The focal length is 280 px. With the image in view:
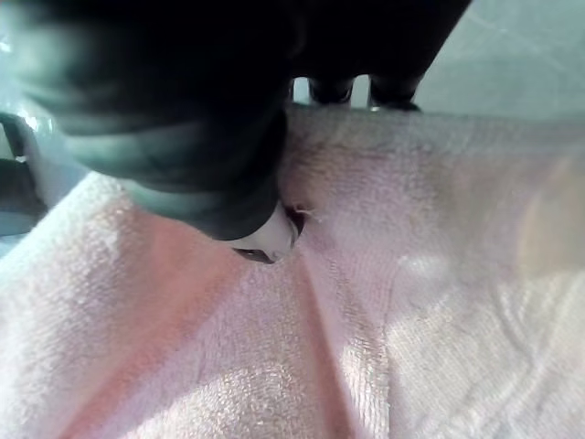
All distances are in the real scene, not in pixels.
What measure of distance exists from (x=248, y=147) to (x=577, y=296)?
0.228 m

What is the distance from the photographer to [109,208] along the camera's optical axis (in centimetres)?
10.9

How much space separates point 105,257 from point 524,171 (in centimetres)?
22.7

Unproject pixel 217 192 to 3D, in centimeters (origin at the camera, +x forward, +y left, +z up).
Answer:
(7.3, 1.8, 1.0)

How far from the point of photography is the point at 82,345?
12.7 centimetres

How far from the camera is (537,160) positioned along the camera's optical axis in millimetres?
163

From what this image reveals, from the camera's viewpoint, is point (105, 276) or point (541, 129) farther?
point (541, 129)

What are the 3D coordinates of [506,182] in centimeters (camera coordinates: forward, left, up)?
(16.3, -13.2, 2.8)

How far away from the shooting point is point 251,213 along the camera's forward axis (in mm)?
88

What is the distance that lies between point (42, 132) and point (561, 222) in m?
0.319

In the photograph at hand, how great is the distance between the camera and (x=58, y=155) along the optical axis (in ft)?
0.560

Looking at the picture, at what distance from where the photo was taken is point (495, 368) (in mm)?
158

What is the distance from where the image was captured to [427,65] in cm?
9.2

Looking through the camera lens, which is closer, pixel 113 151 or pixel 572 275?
pixel 113 151

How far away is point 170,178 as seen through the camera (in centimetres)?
6.4

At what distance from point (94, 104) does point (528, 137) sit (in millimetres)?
206

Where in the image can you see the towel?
(402, 302)
